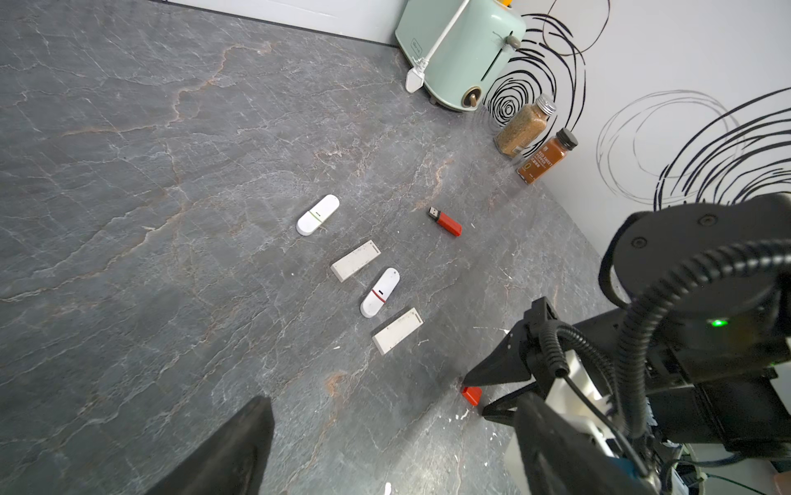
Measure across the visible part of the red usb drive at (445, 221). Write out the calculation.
Actual size ≈ 5.4 cm
Edges: (429, 209), (461, 232)
Size in pixels = √((461 - 429)² + (232 - 209)²) = 39 px
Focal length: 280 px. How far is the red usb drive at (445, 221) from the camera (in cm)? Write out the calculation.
Distance = focal length × actual size / size in pixels = 280 × 5.4 / 39 = 38.8 cm
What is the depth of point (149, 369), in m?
0.173
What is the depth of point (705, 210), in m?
0.138
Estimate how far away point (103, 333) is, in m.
0.170
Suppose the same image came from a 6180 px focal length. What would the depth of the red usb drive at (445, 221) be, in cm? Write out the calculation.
Distance = focal length × actual size / size in pixels = 6180 × 5.4 / 39 = 855.7 cm
